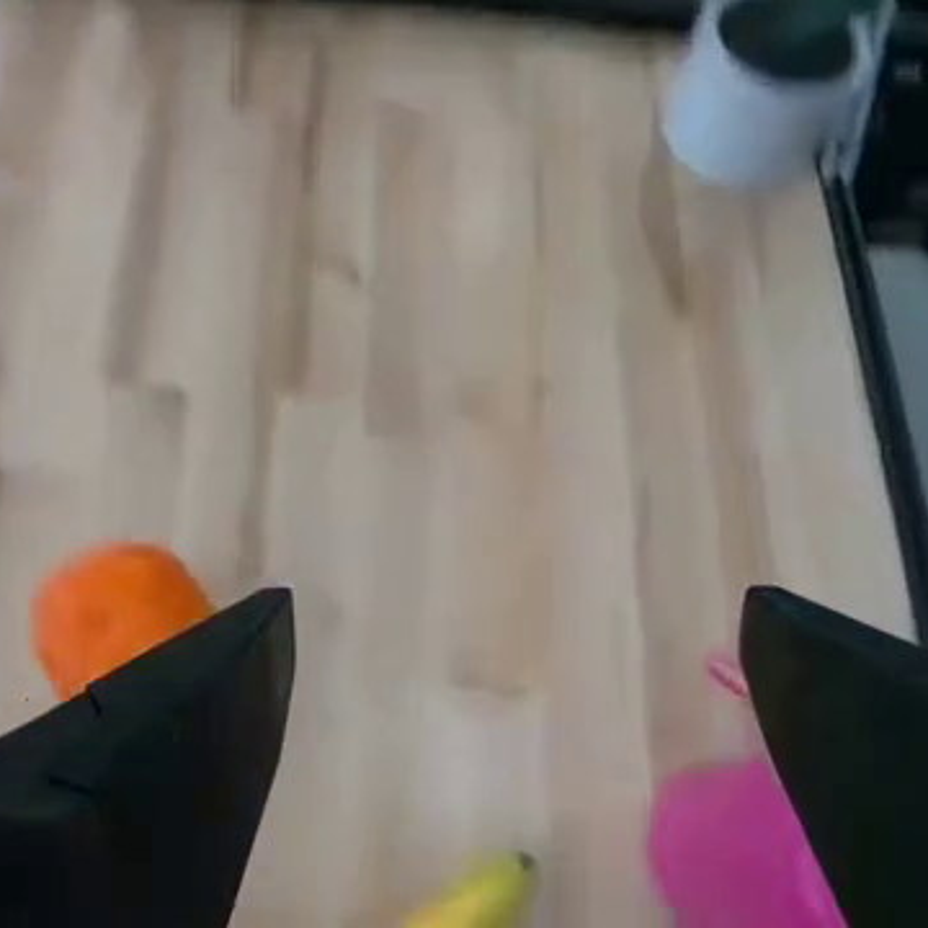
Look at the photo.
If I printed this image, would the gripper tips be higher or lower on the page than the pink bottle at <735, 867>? Higher
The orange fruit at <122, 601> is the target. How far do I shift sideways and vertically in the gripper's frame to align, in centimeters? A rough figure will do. 13 cm to the left, 10 cm down
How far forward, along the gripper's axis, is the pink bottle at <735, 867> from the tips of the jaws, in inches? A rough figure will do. Approximately 7 in
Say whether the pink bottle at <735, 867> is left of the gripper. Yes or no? No
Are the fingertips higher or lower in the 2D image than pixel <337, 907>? Higher
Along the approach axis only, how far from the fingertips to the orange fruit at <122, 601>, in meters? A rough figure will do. Approximately 0.18 m
